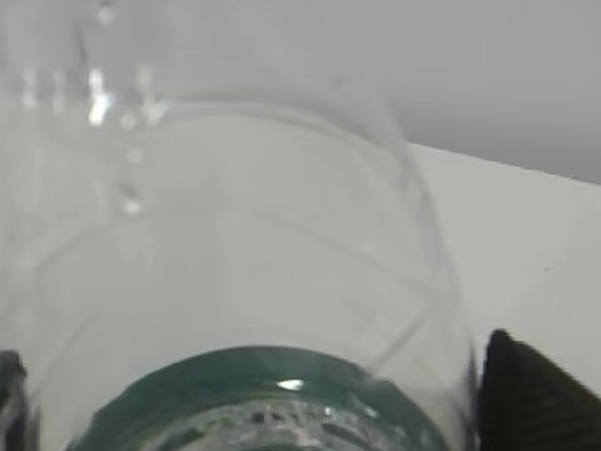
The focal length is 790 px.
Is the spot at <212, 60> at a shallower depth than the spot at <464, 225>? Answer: No
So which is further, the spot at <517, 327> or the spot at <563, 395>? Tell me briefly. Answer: The spot at <517, 327>, it's more distant.
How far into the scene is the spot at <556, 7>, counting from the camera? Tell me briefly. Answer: 11.3 in, roughly.
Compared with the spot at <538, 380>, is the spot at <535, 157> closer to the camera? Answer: No
